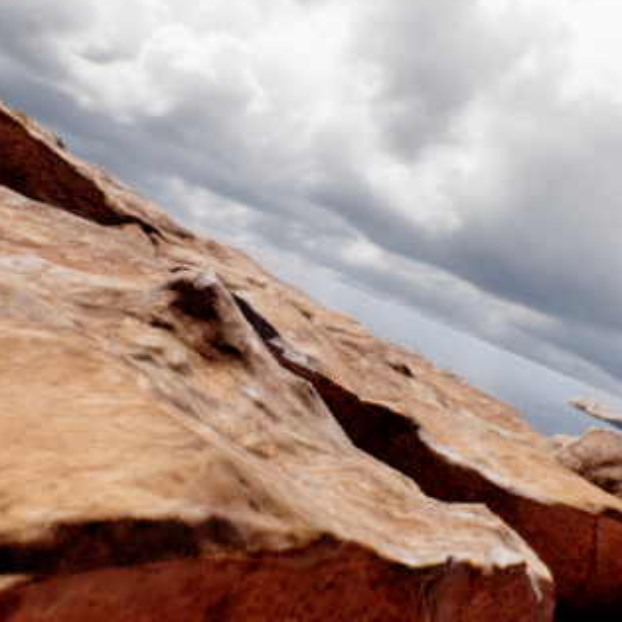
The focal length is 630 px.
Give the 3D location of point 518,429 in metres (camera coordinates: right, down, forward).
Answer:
(19.79, 11.05, 63.60)

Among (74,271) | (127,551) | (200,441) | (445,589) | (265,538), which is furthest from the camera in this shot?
(74,271)

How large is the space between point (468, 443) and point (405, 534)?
2275 centimetres

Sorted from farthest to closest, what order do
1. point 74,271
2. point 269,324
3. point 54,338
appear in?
point 269,324, point 74,271, point 54,338

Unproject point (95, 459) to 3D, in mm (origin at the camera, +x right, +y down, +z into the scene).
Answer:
(-2697, 1810, 7985)

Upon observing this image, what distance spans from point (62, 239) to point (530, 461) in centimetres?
2816

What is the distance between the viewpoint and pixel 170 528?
286 inches

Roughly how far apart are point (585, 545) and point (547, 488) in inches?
111

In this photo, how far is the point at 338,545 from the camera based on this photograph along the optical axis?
9062 millimetres

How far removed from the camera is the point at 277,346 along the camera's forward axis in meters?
33.2

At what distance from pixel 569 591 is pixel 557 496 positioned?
4.39 metres

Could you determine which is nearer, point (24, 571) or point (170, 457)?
point (24, 571)

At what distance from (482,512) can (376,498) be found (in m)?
6.53

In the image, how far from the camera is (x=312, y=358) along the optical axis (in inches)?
1332

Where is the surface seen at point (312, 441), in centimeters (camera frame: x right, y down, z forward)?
(1, 435, 2228)

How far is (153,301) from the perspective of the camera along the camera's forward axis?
24.5 m

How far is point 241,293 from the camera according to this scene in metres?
36.9

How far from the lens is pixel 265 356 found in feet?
91.5

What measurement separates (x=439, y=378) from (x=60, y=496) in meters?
63.8

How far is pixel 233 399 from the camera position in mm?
21055

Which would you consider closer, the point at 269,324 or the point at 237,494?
the point at 237,494

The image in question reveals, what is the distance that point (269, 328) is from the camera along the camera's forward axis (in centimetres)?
3363

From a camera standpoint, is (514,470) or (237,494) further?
(514,470)
